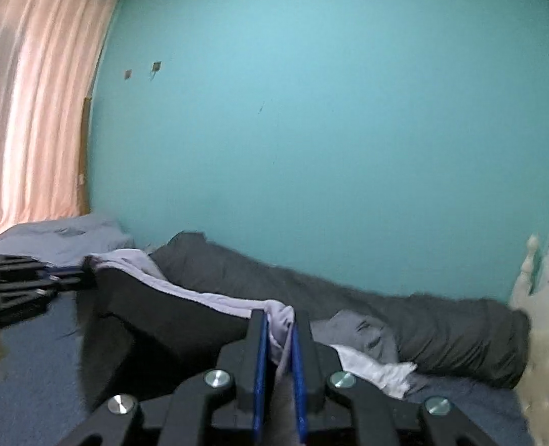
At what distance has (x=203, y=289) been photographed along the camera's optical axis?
4.346 feet

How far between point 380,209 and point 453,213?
334 mm

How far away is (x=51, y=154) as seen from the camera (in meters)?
1.675

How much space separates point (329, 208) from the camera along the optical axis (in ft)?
4.648

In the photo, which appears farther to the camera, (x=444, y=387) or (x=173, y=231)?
(x=173, y=231)

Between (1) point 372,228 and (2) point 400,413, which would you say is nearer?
(2) point 400,413

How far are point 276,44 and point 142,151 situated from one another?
1034mm

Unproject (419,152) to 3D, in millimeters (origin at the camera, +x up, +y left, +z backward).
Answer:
(316, -635, -1239)

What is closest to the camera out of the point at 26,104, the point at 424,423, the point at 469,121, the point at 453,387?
the point at 424,423

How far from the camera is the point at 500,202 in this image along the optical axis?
1107mm

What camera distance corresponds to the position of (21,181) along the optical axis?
57.67 inches

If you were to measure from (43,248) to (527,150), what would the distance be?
2408 millimetres

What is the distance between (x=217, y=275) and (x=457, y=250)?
42.76 inches

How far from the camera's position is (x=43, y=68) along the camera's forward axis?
4.638 ft

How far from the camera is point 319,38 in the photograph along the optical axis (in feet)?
4.398

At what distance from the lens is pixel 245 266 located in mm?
1439

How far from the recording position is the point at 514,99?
1029mm

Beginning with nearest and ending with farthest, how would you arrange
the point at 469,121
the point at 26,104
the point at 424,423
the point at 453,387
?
1. the point at 424,423
2. the point at 453,387
3. the point at 469,121
4. the point at 26,104

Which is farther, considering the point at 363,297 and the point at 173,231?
the point at 173,231

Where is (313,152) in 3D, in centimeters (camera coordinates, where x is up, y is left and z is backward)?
(32.9, -18.0, -141.9)

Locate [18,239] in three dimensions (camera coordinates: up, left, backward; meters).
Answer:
(-0.068, 1.380, -1.256)

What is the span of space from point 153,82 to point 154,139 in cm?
38.5

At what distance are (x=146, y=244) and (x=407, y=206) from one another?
1.510 m
